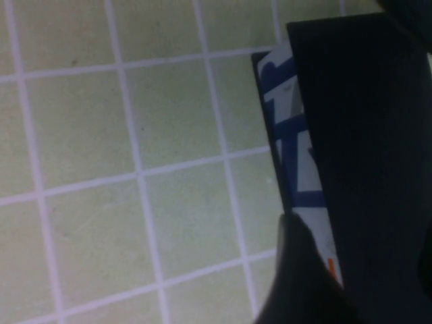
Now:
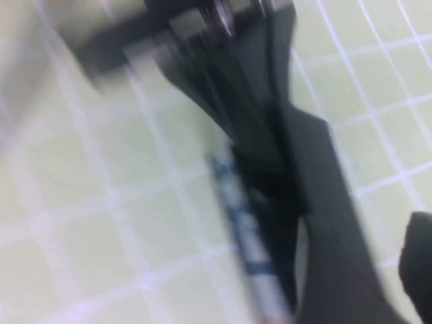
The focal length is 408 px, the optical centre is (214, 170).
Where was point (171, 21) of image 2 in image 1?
moved
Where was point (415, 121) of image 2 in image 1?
out of view
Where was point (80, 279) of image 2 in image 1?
[79, 165]
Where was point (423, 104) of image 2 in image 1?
out of view
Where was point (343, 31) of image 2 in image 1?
out of view
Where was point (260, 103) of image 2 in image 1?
moved
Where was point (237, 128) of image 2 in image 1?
moved
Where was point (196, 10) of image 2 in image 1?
moved
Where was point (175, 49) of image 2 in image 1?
moved
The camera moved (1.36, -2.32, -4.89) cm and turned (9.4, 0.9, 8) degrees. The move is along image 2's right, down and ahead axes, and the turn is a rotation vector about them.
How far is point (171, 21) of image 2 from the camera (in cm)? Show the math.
Match in image 1: it moved, so can't triangulate
Depth by eye ≈ 17.2 cm
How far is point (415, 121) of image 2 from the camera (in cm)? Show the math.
Match in image 1: out of view, so can't triangulate
Depth by eye ≈ 30.5 cm
